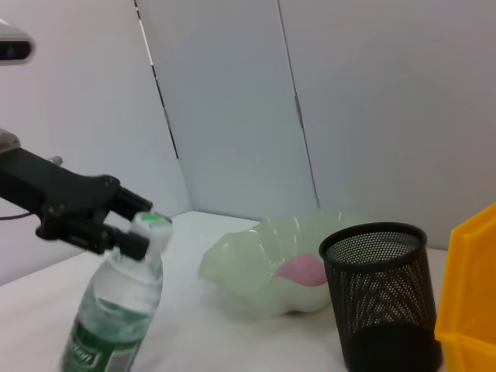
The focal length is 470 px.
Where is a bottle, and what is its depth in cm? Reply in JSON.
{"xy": [112, 318], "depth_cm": 37.8}
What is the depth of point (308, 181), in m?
0.71
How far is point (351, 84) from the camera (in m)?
0.59
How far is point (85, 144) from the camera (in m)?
0.91
